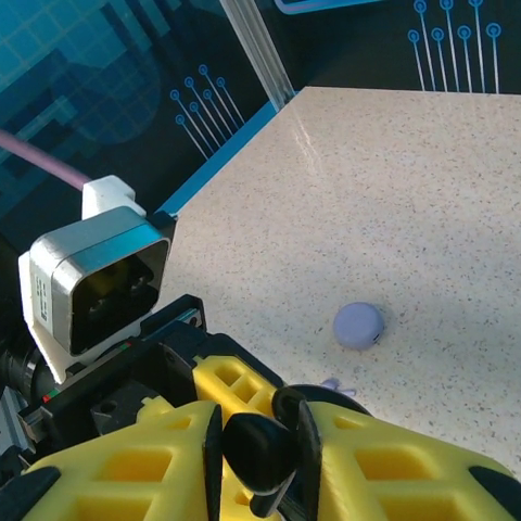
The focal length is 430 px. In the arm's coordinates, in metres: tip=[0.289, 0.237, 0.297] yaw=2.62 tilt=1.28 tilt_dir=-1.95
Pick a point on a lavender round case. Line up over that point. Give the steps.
Lavender round case: at (358, 323)
Spot straight below the gripper: (260, 422)
Error right in the image: about -0.017 m (as if seen from straight overhead; perspective puts the point's pixel right of the landing spot)
Error up in the image: about 0.213 m
Image right, in the arm's axes = (cos(yaw), sin(yaw)) = (cos(2.62), sin(2.62)) = (-0.867, 0.498)
Image up, in the arm's axes = (-sin(yaw), cos(yaw)) = (-0.498, -0.867)
Move = error right * image right + error up * image up = -0.017 * (-0.867, 0.498) + 0.213 * (-0.498, -0.867) = (-0.091, -0.193) m
Goal = tip + move = (0.289, 0.237) + (-0.091, -0.193) = (0.198, 0.044) m
Length of the move = sqrt((-0.091)^2 + (-0.193)^2) = 0.213 m
Lined up already (within 0.02 m)? 0.213 >= 0.02, so no
